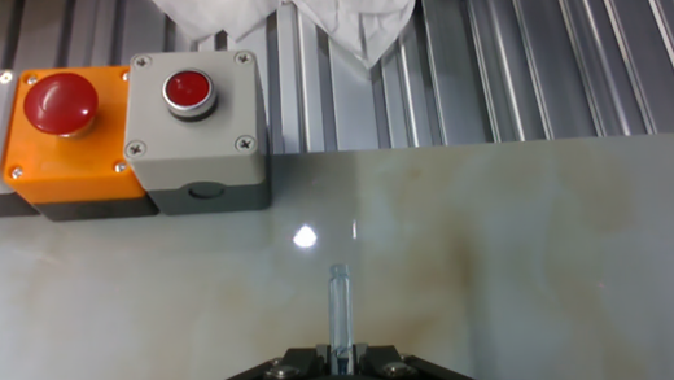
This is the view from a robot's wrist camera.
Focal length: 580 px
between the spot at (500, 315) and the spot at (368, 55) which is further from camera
The spot at (368, 55) is the farther one.
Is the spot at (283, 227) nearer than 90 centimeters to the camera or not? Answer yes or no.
yes
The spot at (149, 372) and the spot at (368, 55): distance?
Just about 27.5 centimeters.
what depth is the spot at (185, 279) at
Its depth is about 38.5 centimeters.
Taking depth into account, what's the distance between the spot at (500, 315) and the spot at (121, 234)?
Just about 25.7 centimeters.
